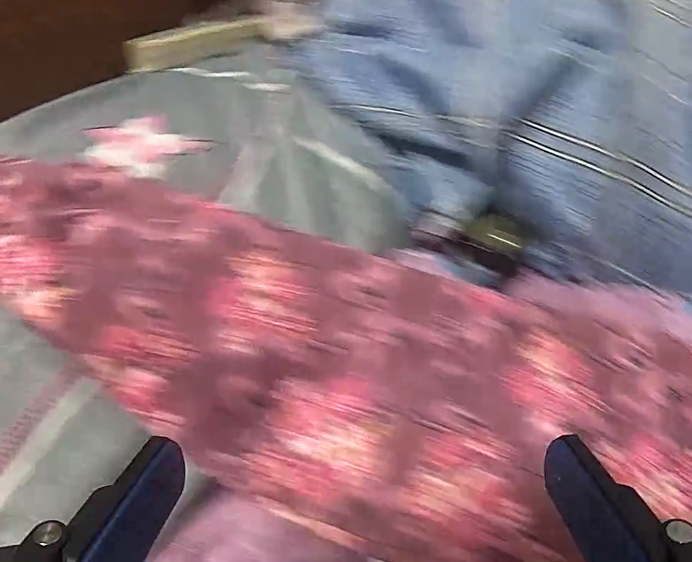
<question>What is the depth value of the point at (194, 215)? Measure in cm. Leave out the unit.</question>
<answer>23.8</answer>
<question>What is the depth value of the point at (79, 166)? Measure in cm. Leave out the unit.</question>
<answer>22.8</answer>
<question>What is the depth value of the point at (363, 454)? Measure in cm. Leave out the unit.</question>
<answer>19.1</answer>
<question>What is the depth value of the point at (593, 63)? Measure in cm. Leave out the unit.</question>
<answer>27.6</answer>
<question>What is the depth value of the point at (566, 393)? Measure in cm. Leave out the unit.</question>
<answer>21.0</answer>
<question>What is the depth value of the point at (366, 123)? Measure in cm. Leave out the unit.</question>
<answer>35.6</answer>
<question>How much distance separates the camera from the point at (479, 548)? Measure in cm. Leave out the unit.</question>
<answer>15.2</answer>
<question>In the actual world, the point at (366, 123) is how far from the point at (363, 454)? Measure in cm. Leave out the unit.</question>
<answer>27.1</answer>
